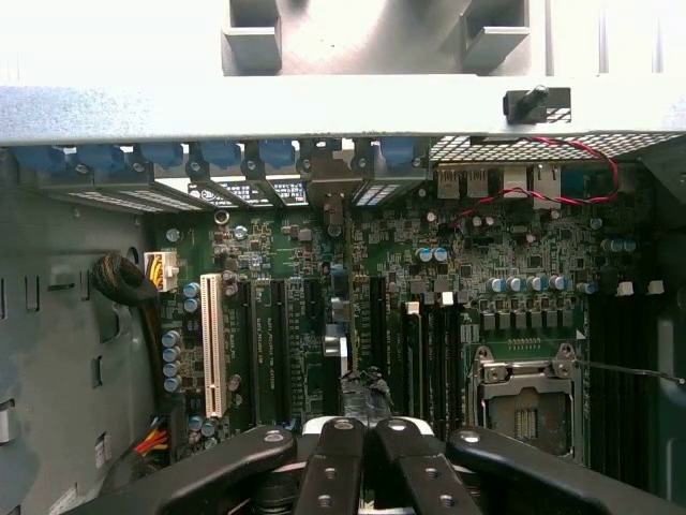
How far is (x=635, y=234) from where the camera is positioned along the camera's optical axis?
274 millimetres

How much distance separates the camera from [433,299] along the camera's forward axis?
10.00 inches

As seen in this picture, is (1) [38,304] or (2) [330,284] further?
(2) [330,284]

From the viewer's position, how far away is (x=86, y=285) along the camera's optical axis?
197mm

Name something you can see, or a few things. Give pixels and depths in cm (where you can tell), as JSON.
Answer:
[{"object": "gpu", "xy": [338, 321]}, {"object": "CPU socket", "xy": [525, 396], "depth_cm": 27.2}]

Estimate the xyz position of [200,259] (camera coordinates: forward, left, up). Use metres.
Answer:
(0.262, 0.088, 0.002)

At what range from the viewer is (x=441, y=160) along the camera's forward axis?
229 millimetres

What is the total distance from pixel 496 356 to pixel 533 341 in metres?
0.026

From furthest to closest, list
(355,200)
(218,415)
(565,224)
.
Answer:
1. (565,224)
2. (218,415)
3. (355,200)

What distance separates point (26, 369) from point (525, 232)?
269mm

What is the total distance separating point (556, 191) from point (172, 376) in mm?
254

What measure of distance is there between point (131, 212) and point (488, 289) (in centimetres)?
22.1

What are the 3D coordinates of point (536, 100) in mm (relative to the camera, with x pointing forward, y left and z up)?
(114, -53, 44)

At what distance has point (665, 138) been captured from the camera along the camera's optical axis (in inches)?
7.72

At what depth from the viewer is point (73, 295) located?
18.6 centimetres

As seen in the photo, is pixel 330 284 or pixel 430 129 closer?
pixel 430 129

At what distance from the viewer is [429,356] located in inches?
10.51

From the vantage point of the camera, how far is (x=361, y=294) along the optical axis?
26.6 cm
